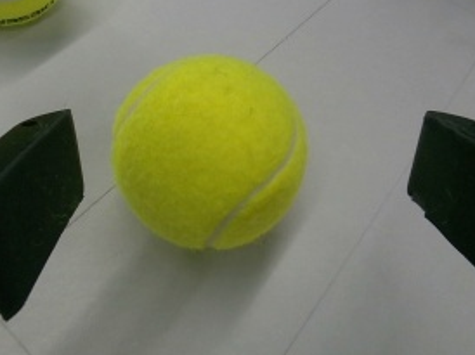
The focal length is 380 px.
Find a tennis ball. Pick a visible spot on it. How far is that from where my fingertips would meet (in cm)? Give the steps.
Where the fingertips would meet: pixel (238, 144), depth ≈ 10.8 cm
Tennis ball: pixel (210, 132), depth ≈ 10.1 cm
Ahead = object depth - fingertip depth = 10.1 - 10.8 = -0.7 cm
Right of the fingertips ≈ -0.8 cm
Down from the fingertips ≈ -0.3 cm
Straight-line distance = sqrt(ahead^2 + right^2 + down^2) = sqrt((-0.7)^2 + (-0.8)^2 + (-0.3)^2) = 1.1 cm
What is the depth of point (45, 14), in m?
0.197
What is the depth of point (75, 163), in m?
0.093
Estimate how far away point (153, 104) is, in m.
0.105
